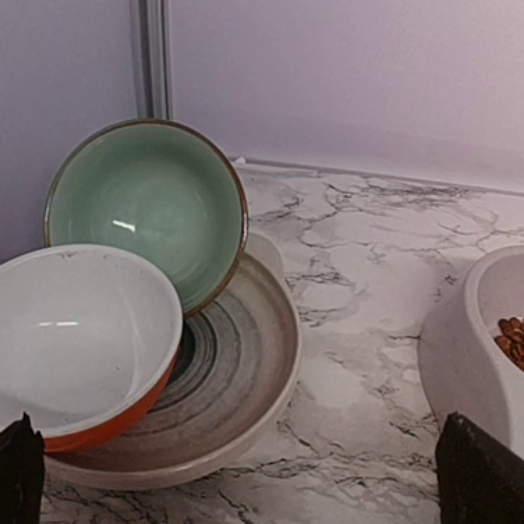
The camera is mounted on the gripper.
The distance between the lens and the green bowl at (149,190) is 0.289 m.
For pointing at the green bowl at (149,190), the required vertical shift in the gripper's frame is down.
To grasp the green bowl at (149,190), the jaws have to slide left.
